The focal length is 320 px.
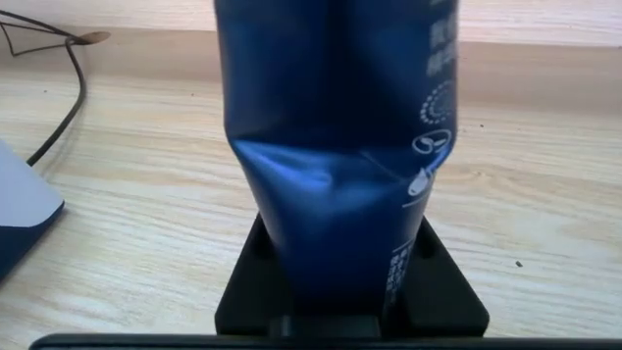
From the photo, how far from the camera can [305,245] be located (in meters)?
0.060

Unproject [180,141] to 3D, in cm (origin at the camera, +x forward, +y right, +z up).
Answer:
(27.3, -11.1, 2.8)

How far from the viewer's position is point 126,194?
0.765 feet

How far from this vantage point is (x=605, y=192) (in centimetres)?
20.8

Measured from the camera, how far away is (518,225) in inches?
7.69

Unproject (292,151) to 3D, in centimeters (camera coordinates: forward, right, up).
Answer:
(5.5, -0.3, 0.4)

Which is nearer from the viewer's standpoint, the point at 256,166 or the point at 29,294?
the point at 256,166

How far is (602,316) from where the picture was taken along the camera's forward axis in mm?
157

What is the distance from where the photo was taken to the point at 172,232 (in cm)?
20.7

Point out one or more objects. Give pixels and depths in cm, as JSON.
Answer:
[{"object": "blue tube", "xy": [340, 156], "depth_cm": 5.3}]

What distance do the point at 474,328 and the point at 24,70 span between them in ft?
1.740

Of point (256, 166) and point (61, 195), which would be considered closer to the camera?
point (256, 166)

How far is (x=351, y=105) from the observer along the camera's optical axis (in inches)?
1.93

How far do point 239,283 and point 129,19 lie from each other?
0.514 meters

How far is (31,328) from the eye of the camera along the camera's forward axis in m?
0.169

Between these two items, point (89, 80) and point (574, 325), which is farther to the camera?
point (89, 80)

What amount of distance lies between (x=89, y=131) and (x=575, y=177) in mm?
393

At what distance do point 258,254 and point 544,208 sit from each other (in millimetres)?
201
